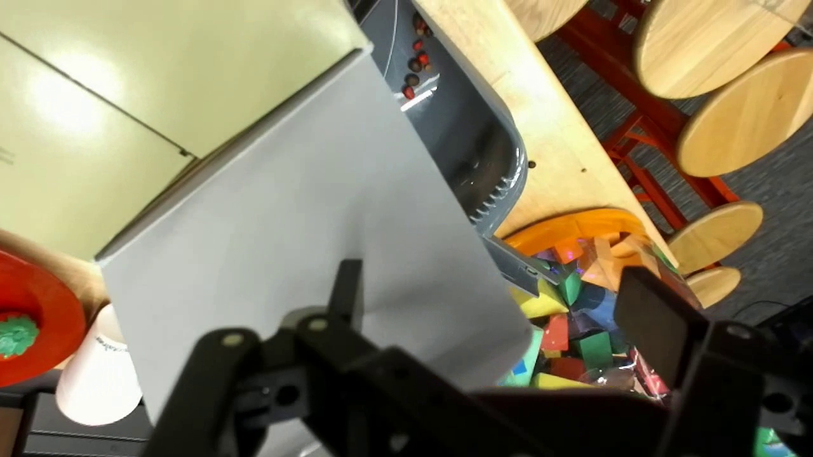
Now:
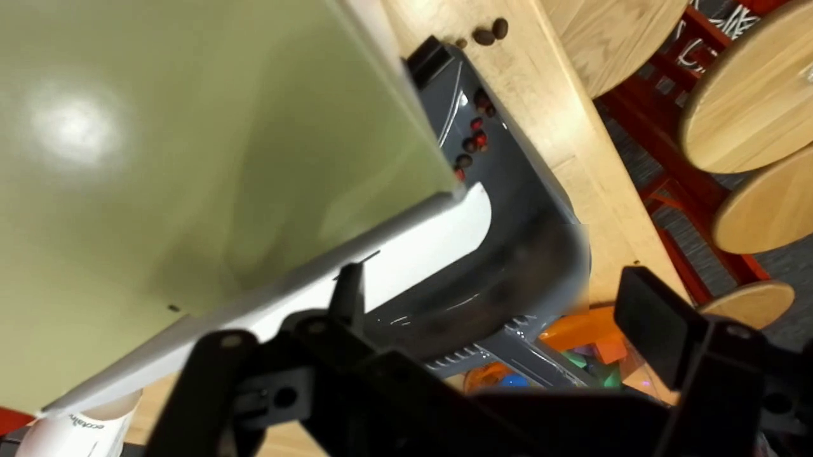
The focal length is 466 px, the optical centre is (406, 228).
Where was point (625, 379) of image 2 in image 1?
[583, 276]
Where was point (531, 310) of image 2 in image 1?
[485, 208]
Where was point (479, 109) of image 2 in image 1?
[418, 31]
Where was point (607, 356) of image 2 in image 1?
[565, 256]
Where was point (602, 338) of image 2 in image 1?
[560, 241]
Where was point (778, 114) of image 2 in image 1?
[725, 35]
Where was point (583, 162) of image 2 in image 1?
[519, 78]
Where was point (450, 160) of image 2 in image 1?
[398, 78]
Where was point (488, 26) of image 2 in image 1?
out of view
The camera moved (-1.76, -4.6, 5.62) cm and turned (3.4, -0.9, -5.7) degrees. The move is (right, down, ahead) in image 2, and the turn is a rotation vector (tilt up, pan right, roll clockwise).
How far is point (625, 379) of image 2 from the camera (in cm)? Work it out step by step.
Match in image 1: (583, 276)
Lens distortion: small
Corrected for the turn = (583, 276) rotated by (-3.4, 0.9, 5.7) degrees = (586, 323)
Parallax in y = 323 - 379 = -56 px
Pixels from centre = 323 - 228 = 95 px
Depth = (focal length * move down - pixels from centre * move ahead) / parallax = (466 * (-4.6) - 95 * 5.62) / (-56) = (-2143.6 - 533.9) / (-56) = -2677.5 / (-56) = 47.8 cm
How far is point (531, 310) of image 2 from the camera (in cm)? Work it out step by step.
Match in image 1: (485, 208)
Lens distortion: small
Corrected for the turn = (485, 208) rotated by (-3.4, 0.9, 5.7) degrees = (493, 244)
Parallax in y = 244 - 310 = -66 px
Pixels from centre = 244 - 228 = 16 px
Depth = (focal length * move down - pixels from centre * move ahead) / parallax = (466 * (-4.6) - 16 * 5.62) / (-66) = (-2143.6 - 89.92) / (-66) = -2233.52 / (-66) = 33.8 cm
